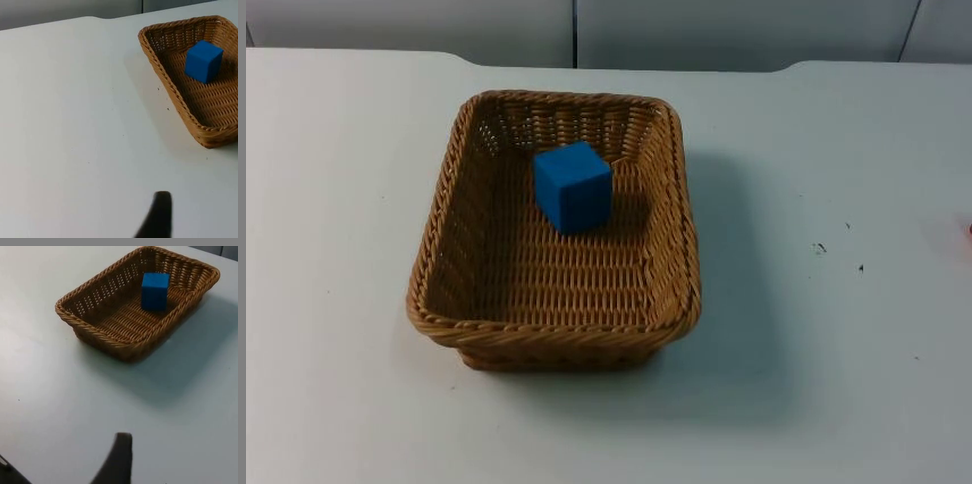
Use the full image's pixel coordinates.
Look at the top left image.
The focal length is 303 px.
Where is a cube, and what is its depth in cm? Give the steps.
Pixel: (204, 60)
Endpoints: (194, 79), (211, 43)
Apparent span = sqrt((211 - 194)^2 + (79 - 43)^2) = 40 px
True span ≈ 7.2 cm
Depth = focal length * true span / apparent span = 303 * 7.2 / 40 = 54.5 cm
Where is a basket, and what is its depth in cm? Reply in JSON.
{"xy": [175, 94], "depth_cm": 48.0}
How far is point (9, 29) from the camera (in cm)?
70.2
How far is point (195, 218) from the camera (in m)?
0.411
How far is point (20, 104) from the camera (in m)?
0.545
